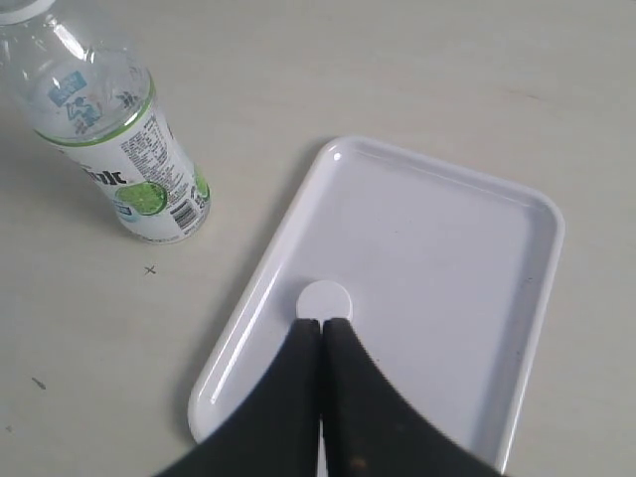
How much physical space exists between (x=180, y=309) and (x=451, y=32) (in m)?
0.35

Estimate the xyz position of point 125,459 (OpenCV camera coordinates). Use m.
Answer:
(-0.124, 0.156, 0.321)

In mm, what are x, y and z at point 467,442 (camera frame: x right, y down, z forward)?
(94, 139, 308)

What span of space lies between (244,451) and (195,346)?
301mm

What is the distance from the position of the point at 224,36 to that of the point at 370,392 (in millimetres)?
469

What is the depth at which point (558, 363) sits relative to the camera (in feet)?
1.07

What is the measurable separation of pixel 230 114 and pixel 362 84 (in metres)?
0.12

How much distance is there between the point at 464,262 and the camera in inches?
14.20

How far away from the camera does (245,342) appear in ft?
1.14

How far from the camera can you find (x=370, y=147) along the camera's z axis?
40.6 cm

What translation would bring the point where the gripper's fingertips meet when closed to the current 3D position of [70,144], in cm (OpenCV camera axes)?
(-13.5, -7.5, 14.8)

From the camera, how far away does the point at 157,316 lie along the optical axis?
1.191ft

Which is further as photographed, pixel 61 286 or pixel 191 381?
pixel 61 286

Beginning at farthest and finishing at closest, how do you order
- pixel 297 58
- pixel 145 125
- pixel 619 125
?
1. pixel 297 58
2. pixel 619 125
3. pixel 145 125

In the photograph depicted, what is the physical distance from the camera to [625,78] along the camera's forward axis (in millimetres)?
426

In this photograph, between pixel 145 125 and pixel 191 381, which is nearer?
pixel 145 125

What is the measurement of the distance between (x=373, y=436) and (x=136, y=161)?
264mm

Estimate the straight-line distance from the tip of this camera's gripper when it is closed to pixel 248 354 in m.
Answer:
0.24

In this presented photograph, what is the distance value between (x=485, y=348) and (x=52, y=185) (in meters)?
0.37

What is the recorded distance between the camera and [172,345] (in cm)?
35.3

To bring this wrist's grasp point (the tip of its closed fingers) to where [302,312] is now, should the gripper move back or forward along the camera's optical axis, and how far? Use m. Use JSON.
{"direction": "forward", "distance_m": 0.226}

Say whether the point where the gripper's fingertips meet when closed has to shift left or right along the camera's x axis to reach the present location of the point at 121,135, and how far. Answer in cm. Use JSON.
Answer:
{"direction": "left", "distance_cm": 10.9}

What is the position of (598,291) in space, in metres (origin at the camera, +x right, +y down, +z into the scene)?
(0.197, 0.050, 0.345)

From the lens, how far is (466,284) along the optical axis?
353 mm

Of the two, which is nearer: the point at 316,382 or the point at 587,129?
the point at 316,382

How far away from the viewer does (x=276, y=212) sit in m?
0.39

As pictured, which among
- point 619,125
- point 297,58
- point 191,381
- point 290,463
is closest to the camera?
point 290,463
